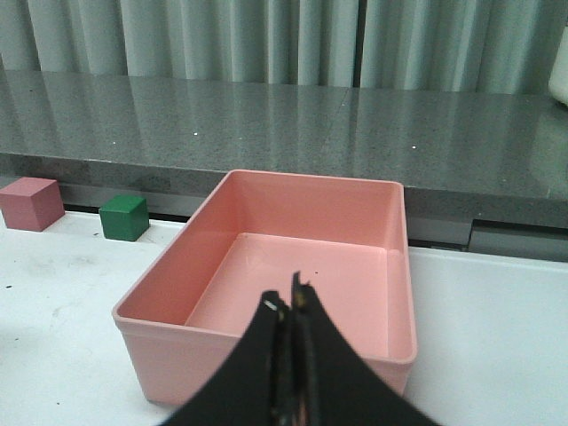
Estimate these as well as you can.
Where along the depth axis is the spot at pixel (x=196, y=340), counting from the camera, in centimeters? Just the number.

33.9

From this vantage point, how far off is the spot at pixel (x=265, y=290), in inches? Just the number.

20.8

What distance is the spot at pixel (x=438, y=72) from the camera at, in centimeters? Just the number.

112.9

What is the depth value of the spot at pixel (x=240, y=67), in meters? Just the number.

1.212

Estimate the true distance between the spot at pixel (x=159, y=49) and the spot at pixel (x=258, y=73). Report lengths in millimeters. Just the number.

303

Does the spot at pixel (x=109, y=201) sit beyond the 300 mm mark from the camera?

yep

